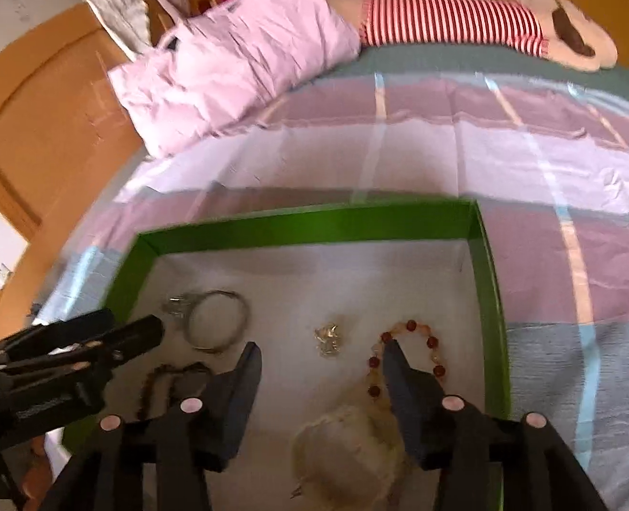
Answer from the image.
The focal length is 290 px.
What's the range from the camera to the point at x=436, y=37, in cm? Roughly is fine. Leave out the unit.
59

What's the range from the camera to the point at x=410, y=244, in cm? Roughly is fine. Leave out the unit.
19

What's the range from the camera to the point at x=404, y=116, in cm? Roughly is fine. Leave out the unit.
36

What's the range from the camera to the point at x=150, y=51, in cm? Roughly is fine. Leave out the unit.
50

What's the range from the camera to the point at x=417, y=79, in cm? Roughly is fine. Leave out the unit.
44

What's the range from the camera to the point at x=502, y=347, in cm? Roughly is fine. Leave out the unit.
10

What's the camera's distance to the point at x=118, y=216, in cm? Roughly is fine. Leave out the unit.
41

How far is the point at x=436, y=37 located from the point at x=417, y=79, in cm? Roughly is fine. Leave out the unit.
35

